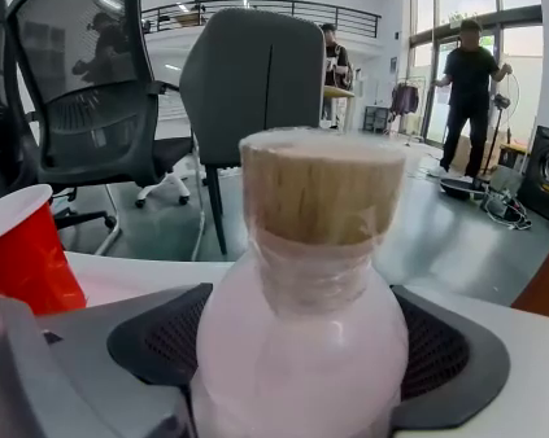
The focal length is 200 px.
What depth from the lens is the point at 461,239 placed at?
2.684 ft

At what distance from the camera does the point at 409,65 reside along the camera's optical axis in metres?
2.885

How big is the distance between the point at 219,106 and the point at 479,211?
1784 mm

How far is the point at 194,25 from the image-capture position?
3.060m

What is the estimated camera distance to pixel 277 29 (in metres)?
0.337

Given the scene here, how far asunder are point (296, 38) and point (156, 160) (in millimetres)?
495

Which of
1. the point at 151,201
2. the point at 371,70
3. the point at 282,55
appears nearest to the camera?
the point at 282,55

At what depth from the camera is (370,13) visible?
9.232 ft

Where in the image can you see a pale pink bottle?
[304,338]

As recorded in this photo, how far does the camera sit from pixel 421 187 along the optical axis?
138.1cm

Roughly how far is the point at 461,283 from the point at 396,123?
417.0 centimetres

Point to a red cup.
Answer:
(12, 248)

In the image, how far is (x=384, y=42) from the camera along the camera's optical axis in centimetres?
304.9

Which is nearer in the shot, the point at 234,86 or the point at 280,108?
the point at 234,86

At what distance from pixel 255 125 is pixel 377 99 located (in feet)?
16.445

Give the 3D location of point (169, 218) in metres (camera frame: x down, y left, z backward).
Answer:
(0.007, 0.583, -1.050)

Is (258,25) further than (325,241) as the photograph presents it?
Yes

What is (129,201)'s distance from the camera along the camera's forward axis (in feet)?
3.959

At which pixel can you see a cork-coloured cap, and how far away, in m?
(323,188), 0.049 m

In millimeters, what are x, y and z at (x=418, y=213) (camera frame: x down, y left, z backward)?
(-13, -919, -1063)
